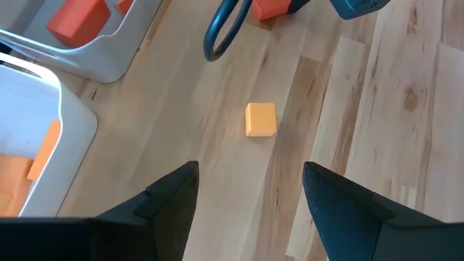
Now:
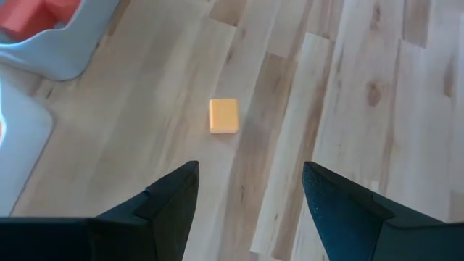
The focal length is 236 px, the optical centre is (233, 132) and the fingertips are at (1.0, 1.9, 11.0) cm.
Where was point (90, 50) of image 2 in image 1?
[131, 54]
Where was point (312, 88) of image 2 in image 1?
[348, 93]
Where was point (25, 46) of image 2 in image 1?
[82, 51]
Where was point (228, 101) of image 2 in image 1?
[265, 105]
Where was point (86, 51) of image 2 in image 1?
[128, 55]
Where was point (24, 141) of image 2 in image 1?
[74, 140]
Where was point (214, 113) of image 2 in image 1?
[252, 117]
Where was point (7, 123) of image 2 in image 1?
[63, 123]
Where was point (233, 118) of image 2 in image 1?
[270, 122]
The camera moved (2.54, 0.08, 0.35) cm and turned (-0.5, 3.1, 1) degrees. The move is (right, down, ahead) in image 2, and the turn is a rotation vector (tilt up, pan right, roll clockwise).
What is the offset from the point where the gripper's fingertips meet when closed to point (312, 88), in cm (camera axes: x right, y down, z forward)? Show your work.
Match in image 1: (348, 93)
Lens distortion: small
With the camera's turn undone = (348, 93) rotated by (0.5, -3.1, -1) degrees = (332, 90)
Parallax in x = 332 − 312 = 20 px
Pixels from centre = 332 − 233 = 99 px
Depth = (focal length × move right − pixels from centre × move ahead) / parallax = (236 × 2.54 − 99 × 0.35) / 20 = (599.44 − 34.65) / 20 = 564.79 / 20 = 28.2 cm
Right of the camera = (x − centre x) × depth / focal length = (312 − 233) × 28.2 / 236 = 9.4 cm
Down from the camera = (y − centre y) × depth / focal length = (88 − 132) × 28.2 / 236 = -5.3 cm
Offset = (right, down, depth) − fingertips = (9.4, -5.3, 28.2) − (1.0, 1.9, 11.0) = (8.4, -7.2, 17.2) cm
Would closing now pinch that exact spot? no
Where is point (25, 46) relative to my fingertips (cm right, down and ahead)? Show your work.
Match in image 1: (82, 51)
Lens distortion: small
With the camera's turn undone = (82, 51) rotated by (0.5, -3.1, -1) degrees = (61, 48)
Parallax in x = 61 − 25 = 36 px
Pixels from centre = 61 − 233 = -172 px
Depth = (focal length × move right − pixels from centre × move ahead) / parallax = (236 × 2.54 − (-172) × 0.35) / 36 = (599.44 − (-60.2)) / 36 = 659.64 / 36 = 18.3 cm
Right of the camera ≈ -16.4 cm
Down from the camera ≈ -6.8 cm
Offset = (right, down, depth) − fingertips = (-16.4, -6.8, 18.3) − (1.0, 1.9, 11.0) = (-17.4, -8.7, 7.3) cm
Would closing now pinch that exact spot? no
